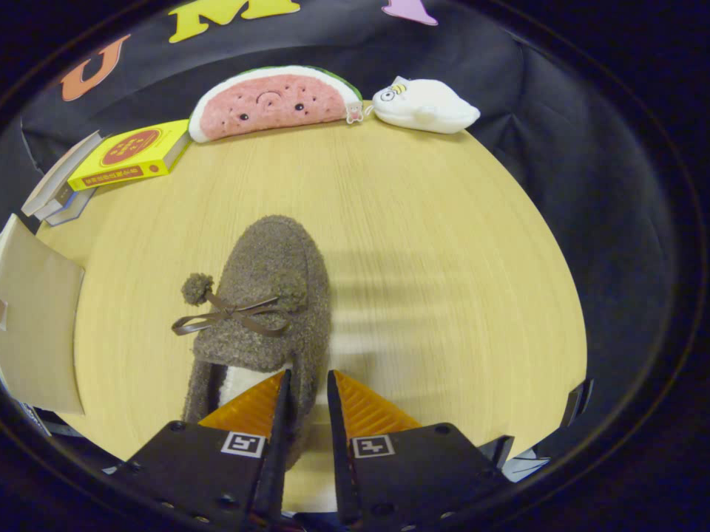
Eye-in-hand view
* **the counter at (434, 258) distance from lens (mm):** 232
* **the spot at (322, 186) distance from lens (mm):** 275
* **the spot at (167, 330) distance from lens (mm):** 159
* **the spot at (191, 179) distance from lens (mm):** 271
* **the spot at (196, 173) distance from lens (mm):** 280
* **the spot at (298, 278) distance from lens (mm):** 151
